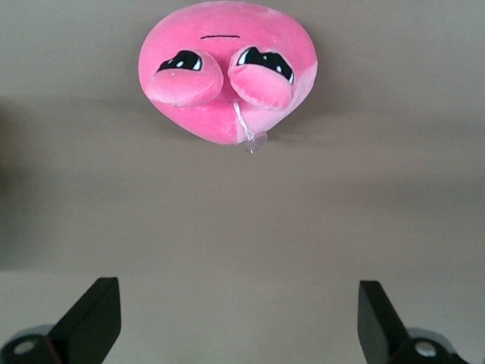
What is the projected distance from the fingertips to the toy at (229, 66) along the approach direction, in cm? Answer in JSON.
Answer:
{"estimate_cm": 18.3}
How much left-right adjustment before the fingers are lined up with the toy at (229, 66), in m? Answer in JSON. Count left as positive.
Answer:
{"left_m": 0.021}
